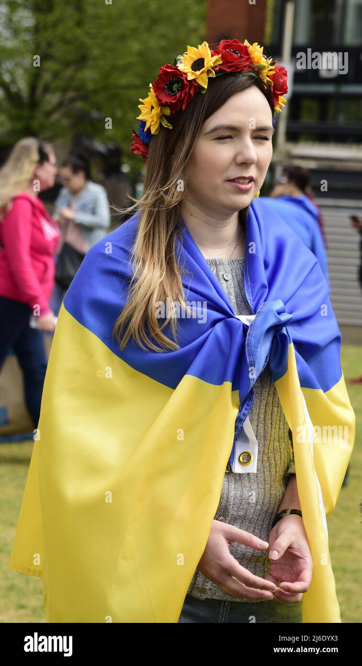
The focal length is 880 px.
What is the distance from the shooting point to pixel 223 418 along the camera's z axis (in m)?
2.18

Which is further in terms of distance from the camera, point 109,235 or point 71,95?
point 71,95

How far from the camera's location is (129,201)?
9.30 ft

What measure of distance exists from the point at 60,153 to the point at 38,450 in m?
28.0

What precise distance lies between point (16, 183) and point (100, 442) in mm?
4548

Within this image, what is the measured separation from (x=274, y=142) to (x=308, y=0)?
16.3 feet

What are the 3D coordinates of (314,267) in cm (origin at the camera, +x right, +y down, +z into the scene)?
(38, -19, 251)

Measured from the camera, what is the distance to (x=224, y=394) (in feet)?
7.16

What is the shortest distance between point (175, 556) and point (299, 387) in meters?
0.52

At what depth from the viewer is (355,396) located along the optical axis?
32.5 feet

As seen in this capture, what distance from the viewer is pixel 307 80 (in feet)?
70.1

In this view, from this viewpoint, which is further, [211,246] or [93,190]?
[93,190]

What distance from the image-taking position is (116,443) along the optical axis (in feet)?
7.25

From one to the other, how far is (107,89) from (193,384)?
2168 cm

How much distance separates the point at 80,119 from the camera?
76.9 ft

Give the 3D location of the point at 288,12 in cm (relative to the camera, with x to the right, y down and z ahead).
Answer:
(211, -626, 1720)

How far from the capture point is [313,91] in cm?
2147

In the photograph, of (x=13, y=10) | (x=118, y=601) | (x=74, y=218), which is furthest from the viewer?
(x=13, y=10)

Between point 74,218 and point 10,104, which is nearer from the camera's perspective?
point 74,218

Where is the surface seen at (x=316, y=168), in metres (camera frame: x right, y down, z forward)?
(2.98, -3.61, 19.36)

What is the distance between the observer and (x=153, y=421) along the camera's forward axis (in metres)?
2.22

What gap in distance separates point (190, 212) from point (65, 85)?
21.5 metres

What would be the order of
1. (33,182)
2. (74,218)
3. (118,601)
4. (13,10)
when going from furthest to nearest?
(13,10) > (74,218) > (33,182) > (118,601)
